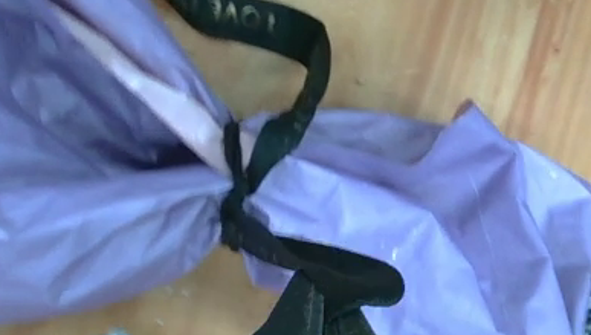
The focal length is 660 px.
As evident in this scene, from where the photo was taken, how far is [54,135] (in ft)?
0.795

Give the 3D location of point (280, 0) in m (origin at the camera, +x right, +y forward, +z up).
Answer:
(-0.007, 0.346, 0.085)

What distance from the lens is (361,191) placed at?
0.256 metres

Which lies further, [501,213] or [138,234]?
[501,213]

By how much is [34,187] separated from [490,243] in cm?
18.5

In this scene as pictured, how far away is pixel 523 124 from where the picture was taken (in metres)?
0.362

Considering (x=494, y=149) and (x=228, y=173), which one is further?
(x=494, y=149)

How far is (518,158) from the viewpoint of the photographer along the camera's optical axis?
0.288 meters

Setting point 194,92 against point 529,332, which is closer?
point 194,92

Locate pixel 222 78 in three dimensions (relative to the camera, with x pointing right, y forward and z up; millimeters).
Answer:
(-36, 334, 44)

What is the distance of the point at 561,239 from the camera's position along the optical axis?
11.76 inches

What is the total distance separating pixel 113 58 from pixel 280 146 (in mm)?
66

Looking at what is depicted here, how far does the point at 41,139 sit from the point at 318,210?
101 millimetres

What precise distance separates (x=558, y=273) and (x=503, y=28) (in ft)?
0.476

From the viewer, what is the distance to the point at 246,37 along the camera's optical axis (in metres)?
0.339

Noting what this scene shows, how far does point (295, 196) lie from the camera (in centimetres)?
24.9

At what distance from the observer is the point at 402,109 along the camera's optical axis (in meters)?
0.350

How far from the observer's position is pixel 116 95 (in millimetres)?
251

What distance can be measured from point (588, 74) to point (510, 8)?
5.9 cm

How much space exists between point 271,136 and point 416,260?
7.6 centimetres

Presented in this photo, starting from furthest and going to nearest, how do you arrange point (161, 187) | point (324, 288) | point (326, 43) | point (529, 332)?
1. point (326, 43)
2. point (529, 332)
3. point (161, 187)
4. point (324, 288)

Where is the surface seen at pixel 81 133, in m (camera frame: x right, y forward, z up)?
(-0.079, 0.251, 0.012)

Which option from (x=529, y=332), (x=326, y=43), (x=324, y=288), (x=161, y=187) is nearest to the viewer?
(x=324, y=288)
